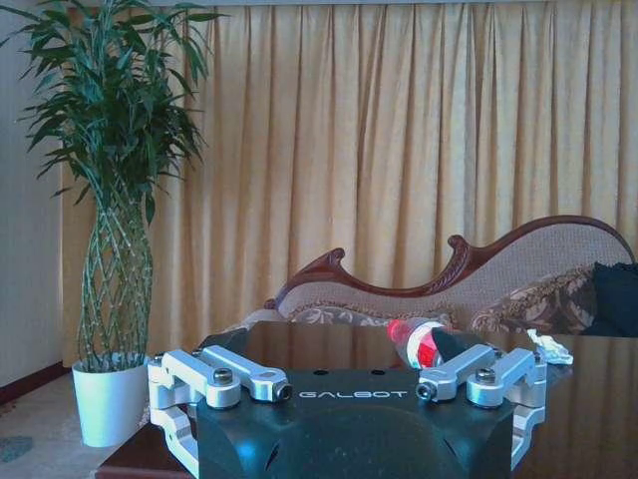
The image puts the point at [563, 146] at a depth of 2.28 metres.
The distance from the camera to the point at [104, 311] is 1.79 metres.
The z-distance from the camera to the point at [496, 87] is 2.29 metres.
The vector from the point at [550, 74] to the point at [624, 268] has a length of 1.50 metres.
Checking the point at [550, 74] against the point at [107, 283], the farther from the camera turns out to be the point at [550, 74].
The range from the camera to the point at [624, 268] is 1.29 metres.
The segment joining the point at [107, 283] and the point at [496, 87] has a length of 2.32 metres.
